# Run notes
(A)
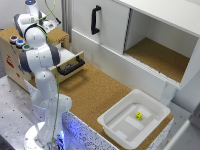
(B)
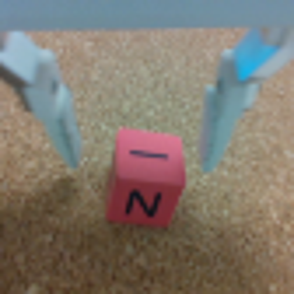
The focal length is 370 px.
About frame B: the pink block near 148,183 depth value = 17.1 centimetres
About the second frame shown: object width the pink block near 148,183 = 3.3 centimetres
